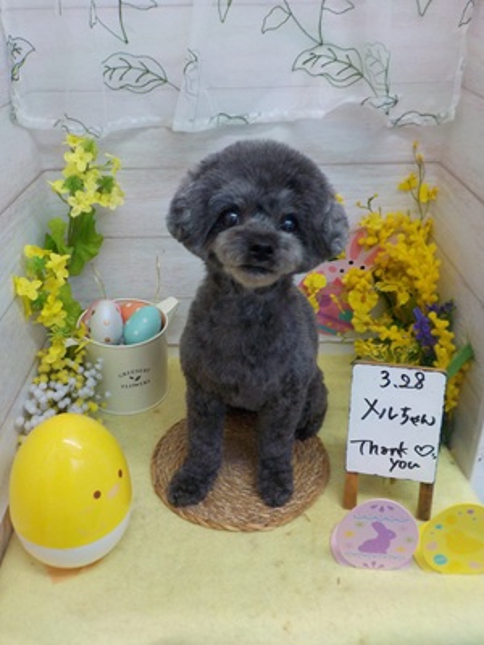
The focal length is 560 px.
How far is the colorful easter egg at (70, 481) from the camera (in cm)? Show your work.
Endpoints: (70, 412), (70, 568)
Actual span ≈ 16.2 cm
Apparent span = 568 − 412 = 156 px
Distance from the camera = focal length × actual span / apparent span = 560 × 16.2 / 156 = 58.2 cm
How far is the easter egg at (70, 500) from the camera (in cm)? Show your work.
Endpoints: (70, 413), (70, 569)
Actual span ≈ 16.2 cm
Apparent span = 569 − 413 = 156 px
Distance from the camera = focal length × actual span / apparent span = 560 × 16.2 / 156 = 58.2 cm
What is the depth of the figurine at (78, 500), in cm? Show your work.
Endpoints: (70, 413), (70, 568)
Actual span ≈ 16.1 cm
Apparent span = 568 − 413 = 155 px
Distance from the camera = focal length × actual span / apparent span = 560 × 16.1 / 155 = 58.2 cm
